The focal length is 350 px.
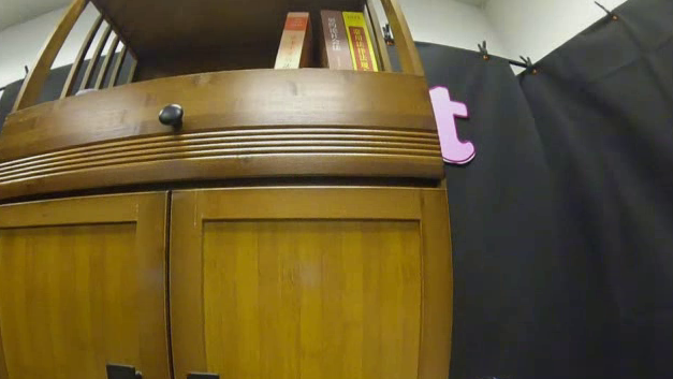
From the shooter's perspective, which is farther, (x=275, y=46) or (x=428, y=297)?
(x=275, y=46)

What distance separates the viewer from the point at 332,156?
0.355 metres

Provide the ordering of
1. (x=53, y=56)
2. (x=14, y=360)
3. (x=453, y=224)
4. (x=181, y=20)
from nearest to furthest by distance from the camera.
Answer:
(x=14, y=360) → (x=53, y=56) → (x=181, y=20) → (x=453, y=224)

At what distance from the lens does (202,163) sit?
1.105 feet

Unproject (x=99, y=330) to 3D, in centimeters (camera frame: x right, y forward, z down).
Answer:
(-25.0, 26.9, 16.0)

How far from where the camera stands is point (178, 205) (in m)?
0.319

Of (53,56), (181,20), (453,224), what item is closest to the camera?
(53,56)

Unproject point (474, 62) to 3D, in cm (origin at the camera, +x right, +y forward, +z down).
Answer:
(52.9, 113.8, -55.9)

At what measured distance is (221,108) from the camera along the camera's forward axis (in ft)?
1.191

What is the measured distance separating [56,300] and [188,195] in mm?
210

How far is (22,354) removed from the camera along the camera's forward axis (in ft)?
0.759

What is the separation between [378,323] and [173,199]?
0.820 feet

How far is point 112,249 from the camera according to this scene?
29.8cm

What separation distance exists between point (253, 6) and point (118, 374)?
2.697 feet

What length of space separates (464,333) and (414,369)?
0.639 m

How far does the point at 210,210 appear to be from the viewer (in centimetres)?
32.1

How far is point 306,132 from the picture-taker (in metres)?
0.362

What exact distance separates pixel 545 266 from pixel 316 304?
0.893 metres

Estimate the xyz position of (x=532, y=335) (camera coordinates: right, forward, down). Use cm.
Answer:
(61.7, 82.2, 44.6)

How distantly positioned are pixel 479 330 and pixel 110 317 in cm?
89.5

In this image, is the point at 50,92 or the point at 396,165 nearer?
the point at 396,165

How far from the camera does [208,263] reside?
30.8 centimetres

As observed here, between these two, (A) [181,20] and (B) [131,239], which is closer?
(B) [131,239]
